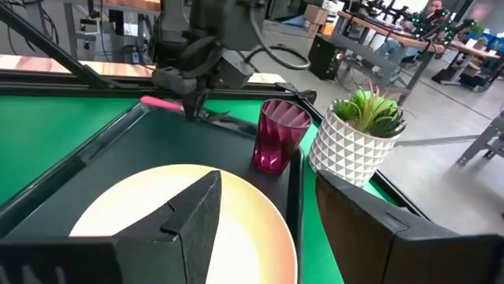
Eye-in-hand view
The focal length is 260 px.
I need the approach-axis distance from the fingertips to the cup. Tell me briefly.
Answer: Around 296 mm to go.
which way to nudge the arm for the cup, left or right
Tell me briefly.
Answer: Going by the photo, right.
